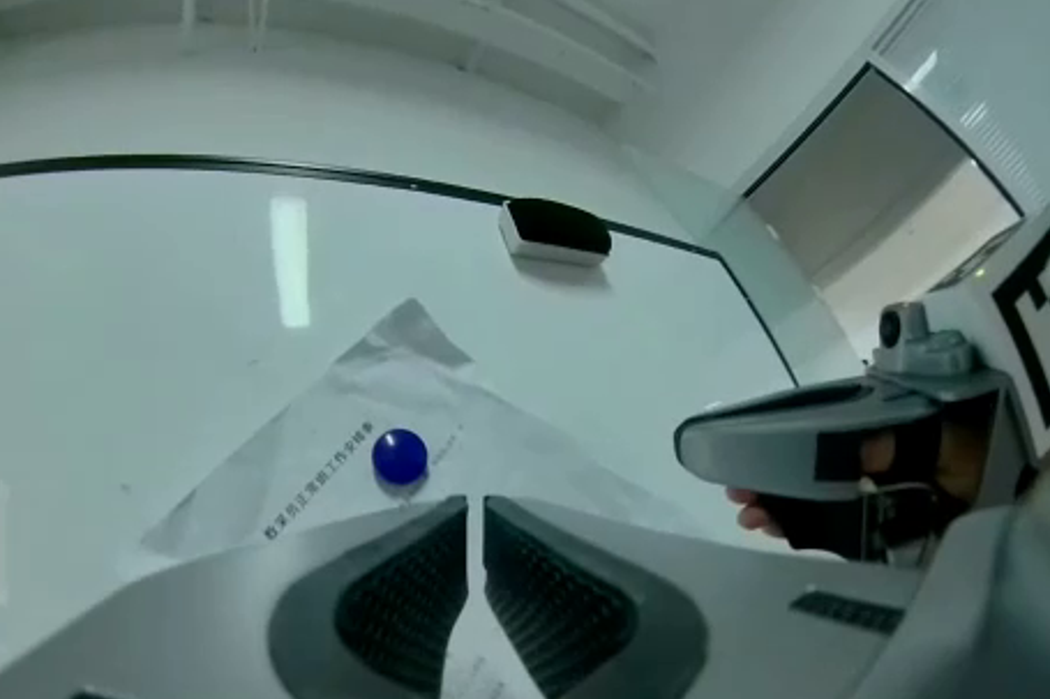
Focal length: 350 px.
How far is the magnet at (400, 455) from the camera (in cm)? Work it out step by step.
Physical size ≈ 3.1 cm
Opposite edges: (400, 427), (400, 487)
Size in the image = 487 - 427 = 60 px
Distance = focal length · physical size / size in the image = 350 · 3.1 / 60 = 18.1 cm
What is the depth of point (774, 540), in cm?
23.6
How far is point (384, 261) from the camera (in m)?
0.250
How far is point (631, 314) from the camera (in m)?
0.337
